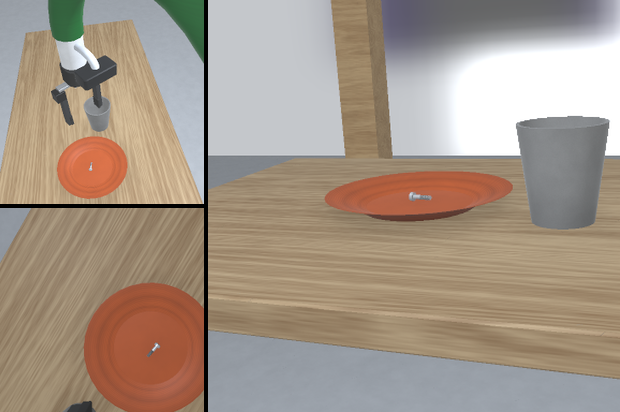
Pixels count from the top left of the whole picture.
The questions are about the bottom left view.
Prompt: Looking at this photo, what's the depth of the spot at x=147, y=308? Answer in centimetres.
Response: approximately 37.5 cm

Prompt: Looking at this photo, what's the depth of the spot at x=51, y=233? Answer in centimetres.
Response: approximately 40.4 cm

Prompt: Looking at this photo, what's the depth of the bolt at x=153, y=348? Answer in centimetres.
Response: approximately 37.1 cm

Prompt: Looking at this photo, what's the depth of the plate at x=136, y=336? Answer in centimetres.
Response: approximately 38.2 cm

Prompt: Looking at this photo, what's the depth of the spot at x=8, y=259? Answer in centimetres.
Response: approximately 41.9 cm

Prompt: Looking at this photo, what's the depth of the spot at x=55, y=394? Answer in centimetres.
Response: approximately 41.6 cm

